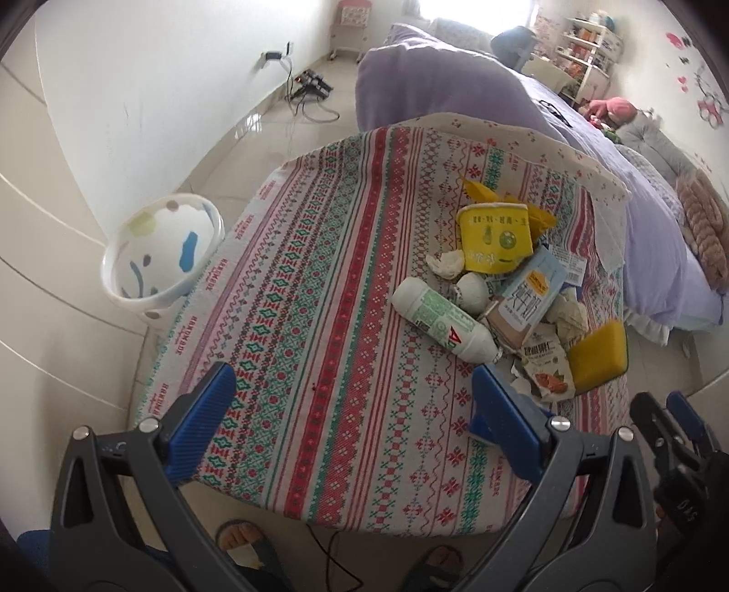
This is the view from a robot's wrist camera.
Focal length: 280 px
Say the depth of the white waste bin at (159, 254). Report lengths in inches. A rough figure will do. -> Maybe 14 in.
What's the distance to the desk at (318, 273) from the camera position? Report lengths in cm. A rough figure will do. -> It's about 27 cm away.
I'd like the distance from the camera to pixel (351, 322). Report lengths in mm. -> Its depth is about 249 mm.
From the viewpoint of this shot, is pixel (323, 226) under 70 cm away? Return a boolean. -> true
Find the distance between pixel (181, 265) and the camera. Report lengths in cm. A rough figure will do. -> Somewhere near 41 cm.
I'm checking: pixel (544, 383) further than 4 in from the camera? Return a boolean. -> true
